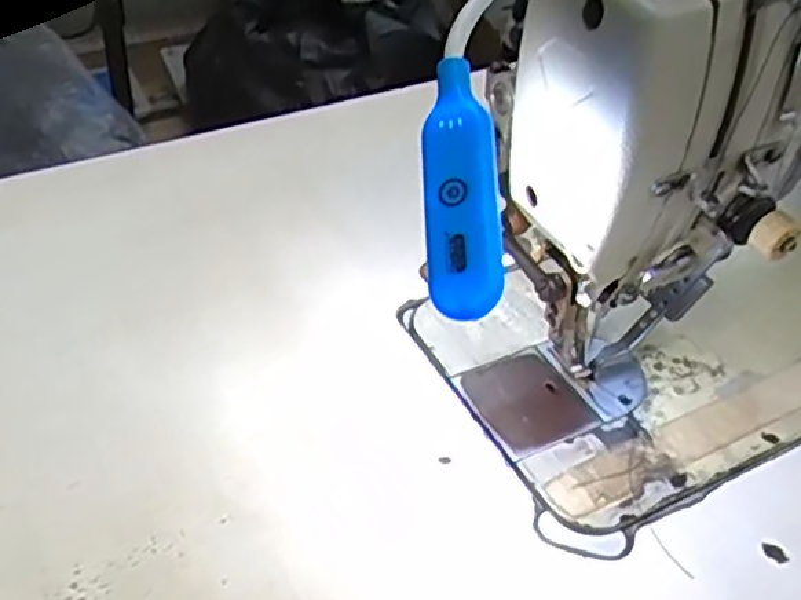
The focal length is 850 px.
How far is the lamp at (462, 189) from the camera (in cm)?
30.8
